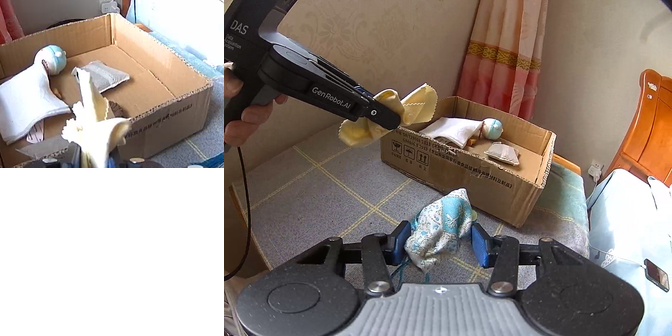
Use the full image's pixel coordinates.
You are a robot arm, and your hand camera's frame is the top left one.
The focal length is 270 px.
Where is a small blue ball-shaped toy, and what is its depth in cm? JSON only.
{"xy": [54, 60], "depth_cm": 39.6}
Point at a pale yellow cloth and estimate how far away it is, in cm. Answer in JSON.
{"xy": [93, 127], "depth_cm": 14.0}
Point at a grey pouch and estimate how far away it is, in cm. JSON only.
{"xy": [104, 77], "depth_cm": 36.9}
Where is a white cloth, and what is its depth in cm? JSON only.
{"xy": [24, 103], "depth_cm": 33.7}
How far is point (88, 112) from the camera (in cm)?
14.7
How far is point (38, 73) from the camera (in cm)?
37.1
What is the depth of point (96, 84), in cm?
36.2
